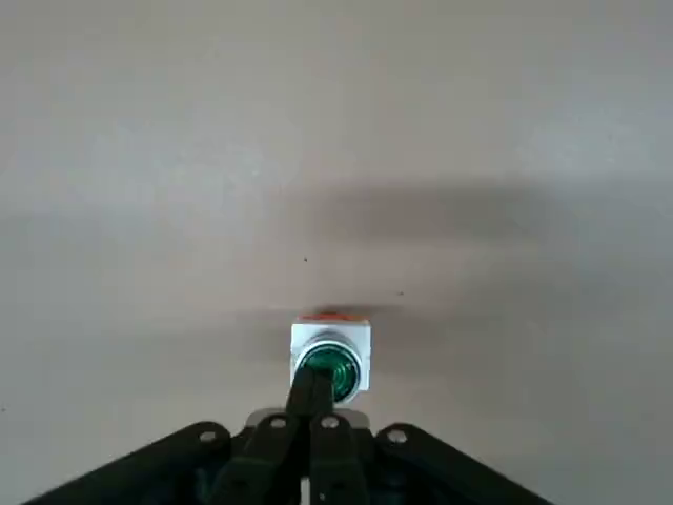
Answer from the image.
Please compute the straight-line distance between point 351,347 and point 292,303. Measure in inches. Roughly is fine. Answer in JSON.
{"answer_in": 2}
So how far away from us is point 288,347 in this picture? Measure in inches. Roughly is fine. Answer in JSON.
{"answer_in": 9}
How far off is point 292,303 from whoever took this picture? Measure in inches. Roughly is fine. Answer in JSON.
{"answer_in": 9}
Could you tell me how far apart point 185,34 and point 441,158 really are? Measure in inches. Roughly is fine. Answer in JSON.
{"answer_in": 6}
